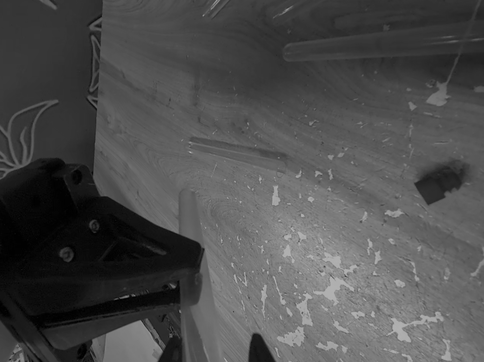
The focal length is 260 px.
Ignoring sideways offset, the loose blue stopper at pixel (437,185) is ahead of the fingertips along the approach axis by 8.7 cm.
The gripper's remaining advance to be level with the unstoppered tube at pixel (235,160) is 21.9 cm.
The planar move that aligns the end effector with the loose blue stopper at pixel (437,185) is 13.7 cm right and 2.5 cm up.
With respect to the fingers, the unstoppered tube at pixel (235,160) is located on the right.
